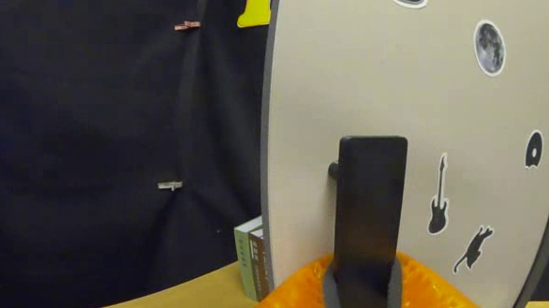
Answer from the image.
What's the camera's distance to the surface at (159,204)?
116.3 cm
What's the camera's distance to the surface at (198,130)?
118.0 cm
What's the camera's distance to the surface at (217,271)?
92.1 cm
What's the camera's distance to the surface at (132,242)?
106.4 cm
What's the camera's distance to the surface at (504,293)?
25.7 cm
